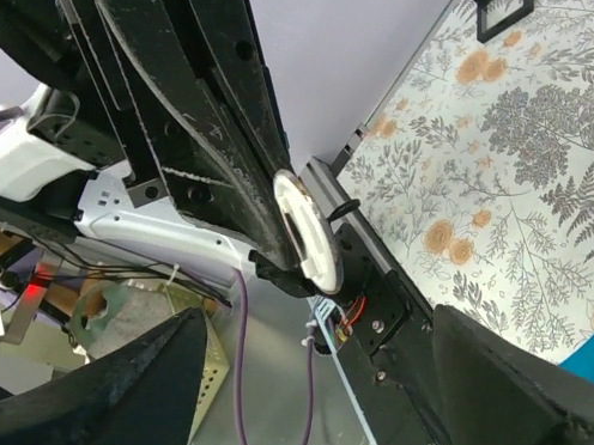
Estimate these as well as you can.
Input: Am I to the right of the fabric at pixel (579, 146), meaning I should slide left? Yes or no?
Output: No.
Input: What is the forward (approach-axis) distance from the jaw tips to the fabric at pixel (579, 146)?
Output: 0.281 metres.
